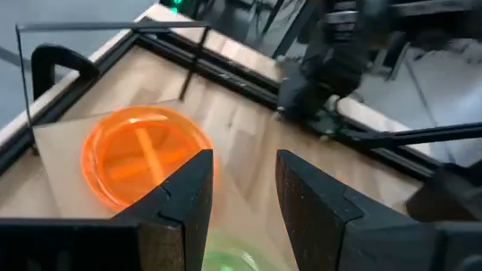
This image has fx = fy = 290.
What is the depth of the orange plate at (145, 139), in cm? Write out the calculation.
Physical size ≈ 15.1 cm
Edges: (88, 182), (182, 115)
Size in the image = √((182 − 88)² + (182 − 115)²) = 115 px
Distance = focal length × physical size ÷ size in the image = 290 × 15.1 ÷ 115 = 38.1 cm
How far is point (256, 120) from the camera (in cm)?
55.3
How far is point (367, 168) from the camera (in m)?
0.577
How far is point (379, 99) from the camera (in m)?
2.690
